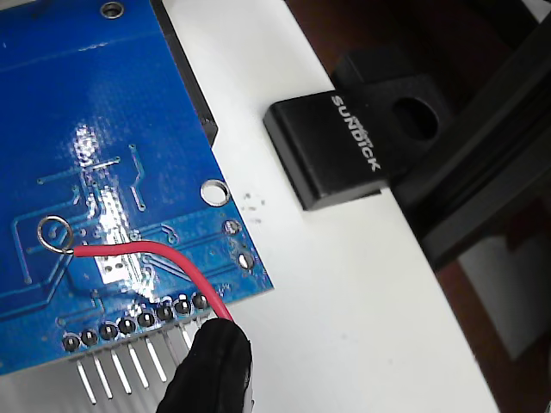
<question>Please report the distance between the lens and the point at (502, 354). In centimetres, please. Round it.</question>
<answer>54cm.</answer>
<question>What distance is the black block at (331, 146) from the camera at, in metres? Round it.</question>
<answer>0.26m.</answer>
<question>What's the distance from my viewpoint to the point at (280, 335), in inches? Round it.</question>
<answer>9in.</answer>
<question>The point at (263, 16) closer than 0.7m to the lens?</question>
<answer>Yes.</answer>
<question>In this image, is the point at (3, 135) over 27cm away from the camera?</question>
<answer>No.</answer>
